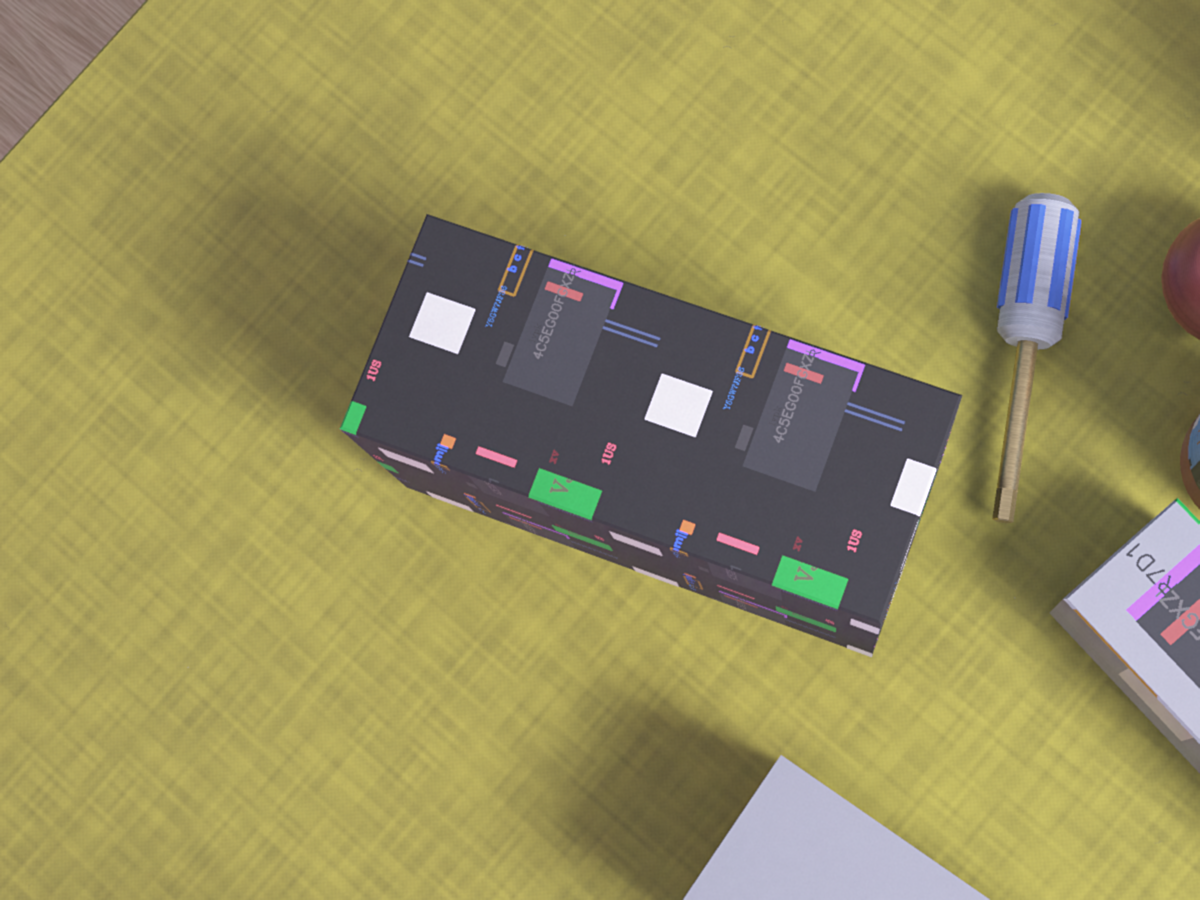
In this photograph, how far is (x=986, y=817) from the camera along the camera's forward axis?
605 mm

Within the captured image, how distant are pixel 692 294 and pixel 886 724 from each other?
152 mm

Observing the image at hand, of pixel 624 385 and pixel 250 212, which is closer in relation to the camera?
pixel 624 385

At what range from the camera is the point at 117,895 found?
0.63 meters

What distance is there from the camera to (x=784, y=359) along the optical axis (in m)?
0.54

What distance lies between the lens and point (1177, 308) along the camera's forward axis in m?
0.60

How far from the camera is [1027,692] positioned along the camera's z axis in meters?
0.61

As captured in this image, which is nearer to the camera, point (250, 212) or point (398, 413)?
point (398, 413)

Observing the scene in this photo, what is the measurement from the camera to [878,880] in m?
0.55

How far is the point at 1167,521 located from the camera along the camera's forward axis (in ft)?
1.90

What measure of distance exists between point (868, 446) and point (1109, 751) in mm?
143

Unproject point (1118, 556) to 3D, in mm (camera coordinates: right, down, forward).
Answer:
(152, 31, 579)

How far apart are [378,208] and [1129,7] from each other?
258mm

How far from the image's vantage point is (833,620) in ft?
1.83

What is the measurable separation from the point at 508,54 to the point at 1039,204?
0.19 m

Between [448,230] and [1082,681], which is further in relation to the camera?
[1082,681]

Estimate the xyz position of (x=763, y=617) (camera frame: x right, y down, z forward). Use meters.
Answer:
(0.052, 0.053, 0.623)
